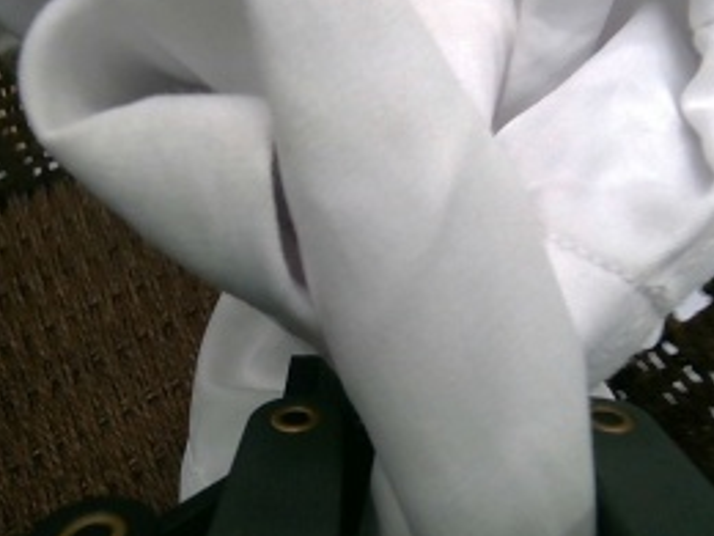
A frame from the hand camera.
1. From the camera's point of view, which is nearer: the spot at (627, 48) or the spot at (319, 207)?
The spot at (319, 207)
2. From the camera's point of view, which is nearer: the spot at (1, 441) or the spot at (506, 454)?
The spot at (506, 454)
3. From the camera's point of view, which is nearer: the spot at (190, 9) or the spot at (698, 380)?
The spot at (190, 9)
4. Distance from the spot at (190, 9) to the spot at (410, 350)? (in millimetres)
45 millimetres
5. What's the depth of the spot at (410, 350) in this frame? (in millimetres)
62 millimetres
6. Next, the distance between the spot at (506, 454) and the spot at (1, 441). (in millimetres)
242 millimetres
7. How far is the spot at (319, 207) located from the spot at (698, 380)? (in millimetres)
176 millimetres
